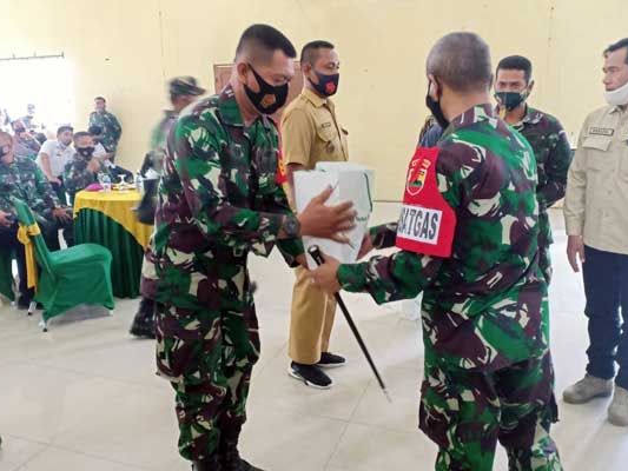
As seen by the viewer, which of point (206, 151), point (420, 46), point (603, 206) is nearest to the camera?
point (206, 151)

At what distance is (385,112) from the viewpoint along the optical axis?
7665mm

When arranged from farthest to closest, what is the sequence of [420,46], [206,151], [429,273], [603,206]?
1. [420,46]
2. [603,206]
3. [206,151]
4. [429,273]

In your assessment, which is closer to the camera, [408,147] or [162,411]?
[162,411]

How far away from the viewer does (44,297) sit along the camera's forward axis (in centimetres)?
353

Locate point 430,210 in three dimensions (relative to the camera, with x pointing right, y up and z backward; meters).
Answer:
(0.27, 0.06, -1.20)

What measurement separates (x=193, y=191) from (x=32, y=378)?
2.04 metres

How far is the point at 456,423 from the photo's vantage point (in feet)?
4.39

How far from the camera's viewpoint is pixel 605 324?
2462mm

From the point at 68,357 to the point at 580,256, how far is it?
9.31ft

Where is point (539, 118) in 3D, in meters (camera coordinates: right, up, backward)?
(1.01, 0.53, -2.36)

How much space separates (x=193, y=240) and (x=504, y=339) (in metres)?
0.92

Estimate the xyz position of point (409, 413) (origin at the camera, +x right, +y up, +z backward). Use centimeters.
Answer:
(44, -83, -245)

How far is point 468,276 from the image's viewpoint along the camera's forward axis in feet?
4.13

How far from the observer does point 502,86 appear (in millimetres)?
2388

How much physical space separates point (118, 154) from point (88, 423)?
25.0ft

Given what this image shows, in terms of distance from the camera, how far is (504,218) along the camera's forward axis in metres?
1.24

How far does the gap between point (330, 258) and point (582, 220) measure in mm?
1523

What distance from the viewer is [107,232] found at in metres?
3.98

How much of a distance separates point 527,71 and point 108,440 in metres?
2.46

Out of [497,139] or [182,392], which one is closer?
[497,139]

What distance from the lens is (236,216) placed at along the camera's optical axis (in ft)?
4.70

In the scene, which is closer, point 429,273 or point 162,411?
point 429,273
